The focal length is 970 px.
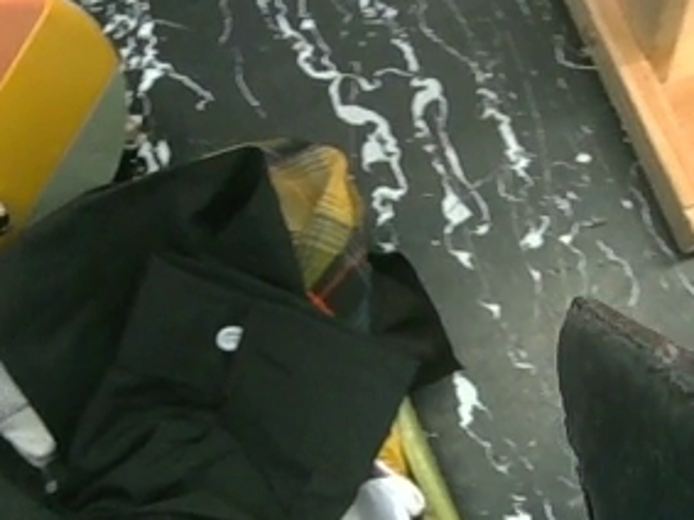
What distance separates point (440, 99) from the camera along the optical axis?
59.1 cm

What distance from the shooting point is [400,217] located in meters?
0.58

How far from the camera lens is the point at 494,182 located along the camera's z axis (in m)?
0.58

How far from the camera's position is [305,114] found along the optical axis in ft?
1.99

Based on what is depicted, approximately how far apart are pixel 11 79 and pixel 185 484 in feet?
0.69

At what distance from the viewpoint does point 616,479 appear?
12.4 cm

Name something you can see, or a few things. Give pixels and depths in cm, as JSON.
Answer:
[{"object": "black garment", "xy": [177, 442], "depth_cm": 40.4}]

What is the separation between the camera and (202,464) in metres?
0.40

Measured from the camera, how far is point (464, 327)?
22.29 inches

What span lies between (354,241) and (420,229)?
18.4 centimetres

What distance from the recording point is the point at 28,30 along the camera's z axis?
1.470 ft

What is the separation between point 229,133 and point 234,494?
284mm

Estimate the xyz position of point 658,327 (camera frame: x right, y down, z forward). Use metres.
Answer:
(0.171, 0.036, 0.547)

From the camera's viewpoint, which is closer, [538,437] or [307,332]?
[307,332]

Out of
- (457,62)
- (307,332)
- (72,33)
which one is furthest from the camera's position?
(457,62)

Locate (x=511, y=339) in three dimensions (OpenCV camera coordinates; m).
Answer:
(0.092, 0.044, 0.561)

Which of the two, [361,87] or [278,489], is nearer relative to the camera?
[278,489]

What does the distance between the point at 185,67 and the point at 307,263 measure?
280mm
